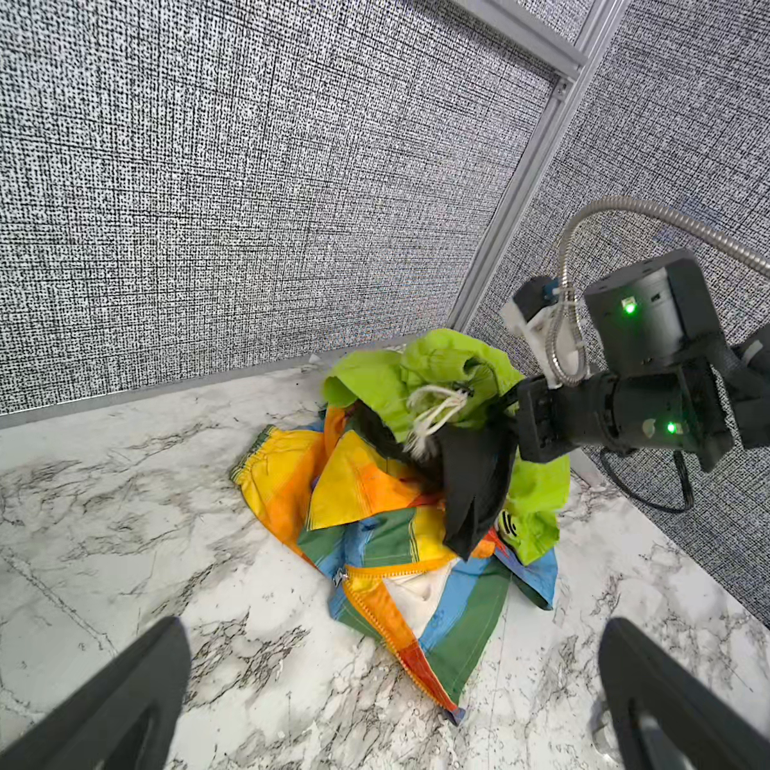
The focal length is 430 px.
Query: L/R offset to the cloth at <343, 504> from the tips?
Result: About 1.6 in to the left.
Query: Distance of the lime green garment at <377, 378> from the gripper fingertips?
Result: About 16.5 in straight-line.
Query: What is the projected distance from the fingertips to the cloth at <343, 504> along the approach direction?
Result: About 11.0 in.
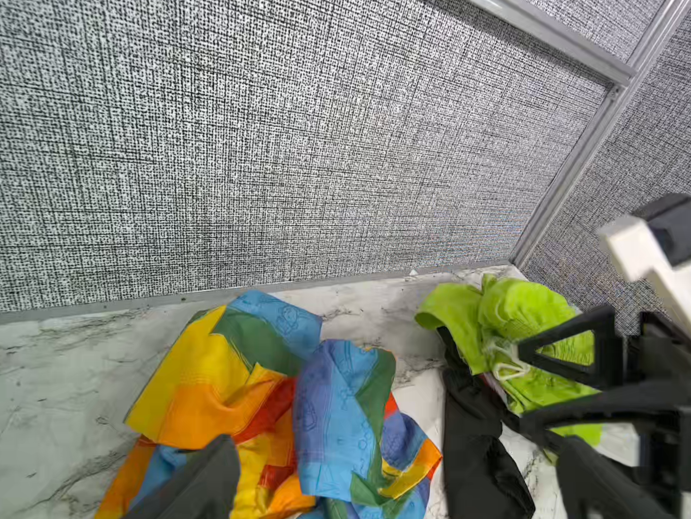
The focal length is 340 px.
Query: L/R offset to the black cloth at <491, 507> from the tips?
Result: About 4.8 in to the right.
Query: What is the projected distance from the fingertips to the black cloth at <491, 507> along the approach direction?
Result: About 6.9 in.
